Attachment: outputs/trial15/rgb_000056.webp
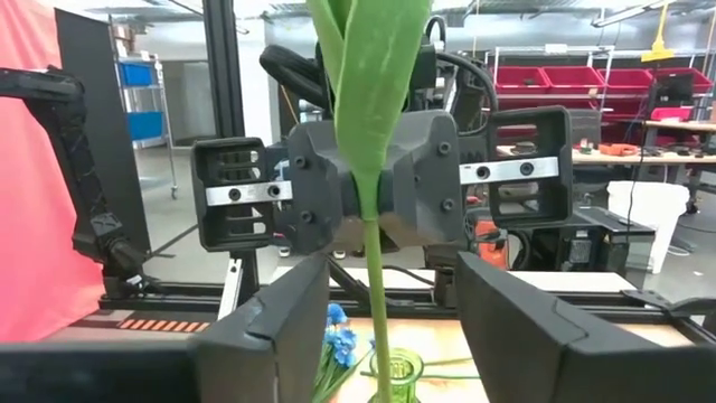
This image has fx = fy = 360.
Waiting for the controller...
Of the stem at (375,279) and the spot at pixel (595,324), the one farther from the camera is the stem at (375,279).
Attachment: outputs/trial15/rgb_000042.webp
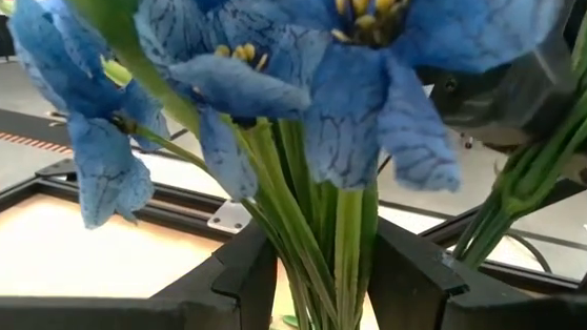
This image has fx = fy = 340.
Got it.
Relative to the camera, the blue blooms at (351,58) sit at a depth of 0.06 metres.
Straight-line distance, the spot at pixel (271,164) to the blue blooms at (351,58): 0.03 metres.
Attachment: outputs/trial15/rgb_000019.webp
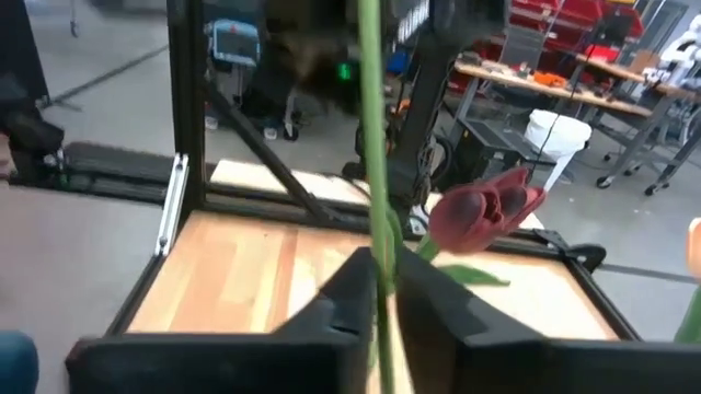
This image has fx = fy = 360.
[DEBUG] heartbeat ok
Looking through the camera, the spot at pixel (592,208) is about 2.95 metres away.
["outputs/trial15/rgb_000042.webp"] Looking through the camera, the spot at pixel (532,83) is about 0.08 metres away.
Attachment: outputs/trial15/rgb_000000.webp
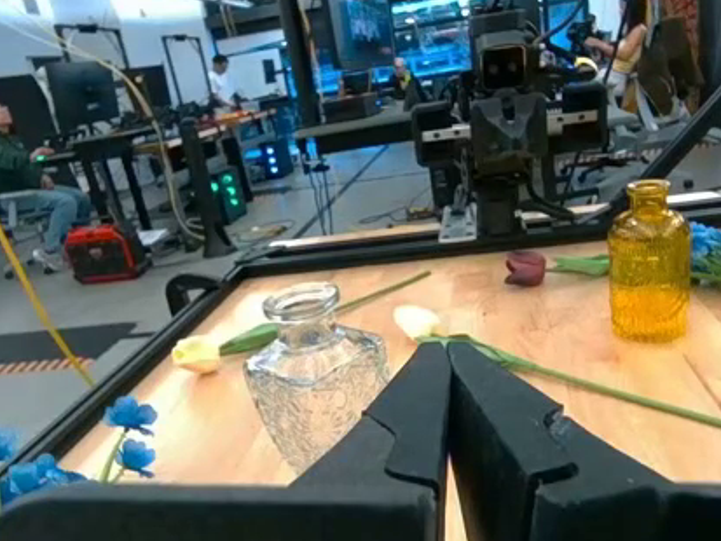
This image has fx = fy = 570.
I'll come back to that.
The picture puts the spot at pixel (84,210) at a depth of 4.56 metres.
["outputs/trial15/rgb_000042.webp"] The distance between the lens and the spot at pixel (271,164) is 0.08 metres.
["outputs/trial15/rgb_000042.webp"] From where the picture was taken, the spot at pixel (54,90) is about 0.07 metres away.
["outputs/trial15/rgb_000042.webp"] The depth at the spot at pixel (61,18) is 0.07 metres.
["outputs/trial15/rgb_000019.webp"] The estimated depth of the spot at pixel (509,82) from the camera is 2.92 metres.
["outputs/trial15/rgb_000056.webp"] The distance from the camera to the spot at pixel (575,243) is 2.01 metres.
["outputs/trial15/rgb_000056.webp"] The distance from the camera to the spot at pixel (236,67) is 0.54 metres.
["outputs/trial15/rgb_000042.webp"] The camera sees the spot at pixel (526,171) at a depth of 0.09 metres.
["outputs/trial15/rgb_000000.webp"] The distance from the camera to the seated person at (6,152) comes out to 4.53 metres.
